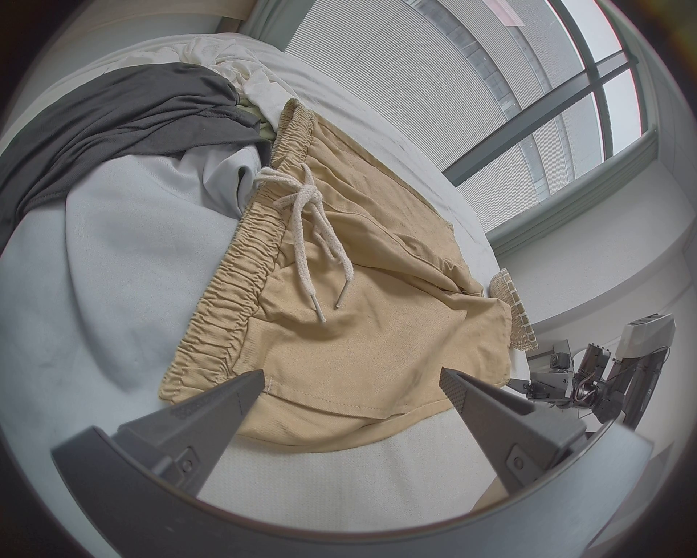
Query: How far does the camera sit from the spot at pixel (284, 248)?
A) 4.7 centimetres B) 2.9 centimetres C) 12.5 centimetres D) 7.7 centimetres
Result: C
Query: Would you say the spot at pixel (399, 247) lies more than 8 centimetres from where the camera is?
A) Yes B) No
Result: A
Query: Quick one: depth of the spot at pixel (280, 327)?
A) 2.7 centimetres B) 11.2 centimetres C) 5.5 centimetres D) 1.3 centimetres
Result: B
